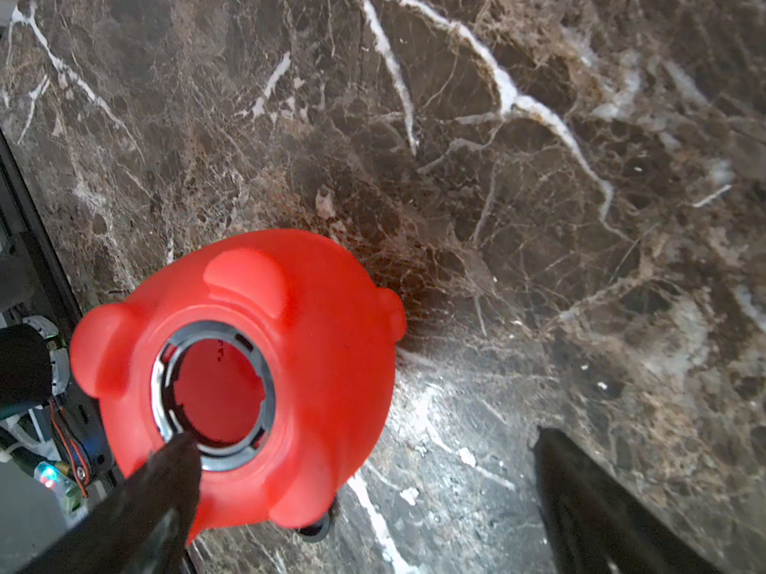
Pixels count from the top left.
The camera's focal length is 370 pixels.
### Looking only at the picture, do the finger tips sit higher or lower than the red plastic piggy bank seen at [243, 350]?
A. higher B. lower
B

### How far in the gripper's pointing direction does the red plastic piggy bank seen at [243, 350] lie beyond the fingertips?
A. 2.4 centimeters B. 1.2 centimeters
A

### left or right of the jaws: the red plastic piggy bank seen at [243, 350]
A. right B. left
B

